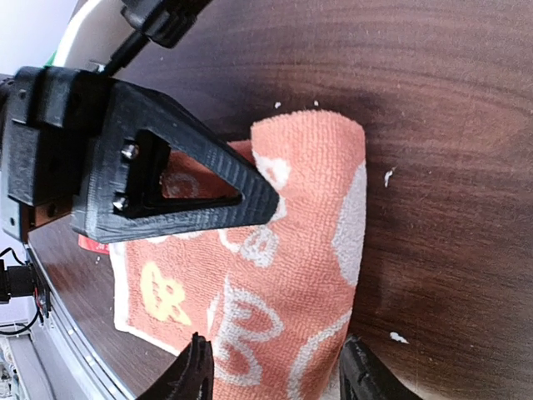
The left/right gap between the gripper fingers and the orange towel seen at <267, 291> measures 0.003m to the left.
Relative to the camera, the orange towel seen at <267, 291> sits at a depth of 0.098m.
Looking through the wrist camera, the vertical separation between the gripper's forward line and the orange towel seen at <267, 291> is 0.017m up.
